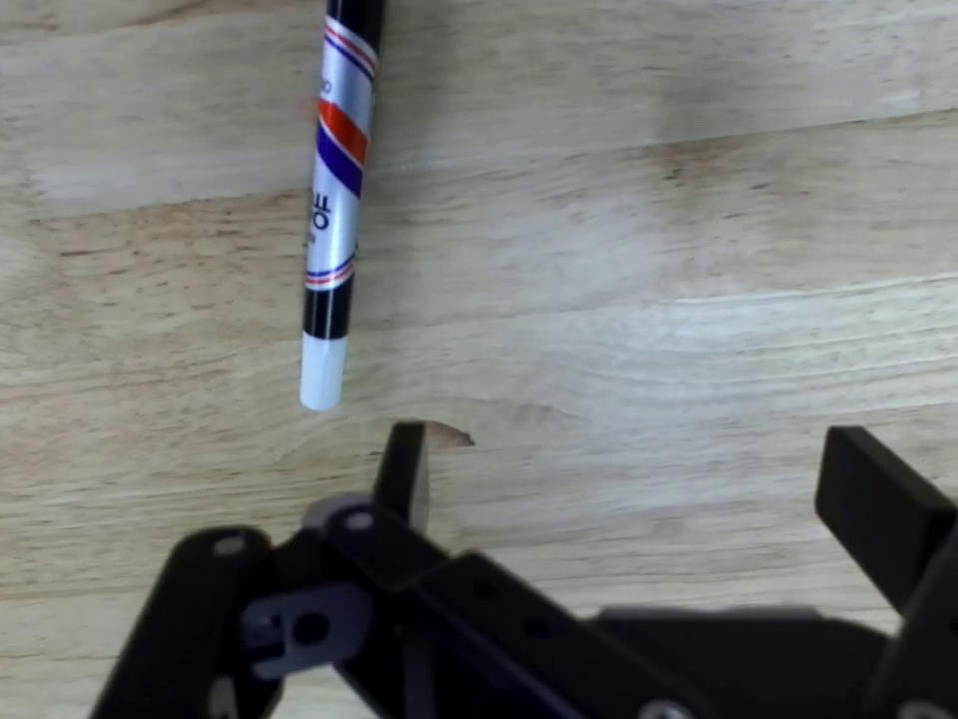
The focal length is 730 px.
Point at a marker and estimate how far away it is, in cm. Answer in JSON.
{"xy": [351, 36], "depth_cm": 19.5}
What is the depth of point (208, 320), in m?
0.252
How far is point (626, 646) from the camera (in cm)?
7.9
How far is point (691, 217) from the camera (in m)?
0.230
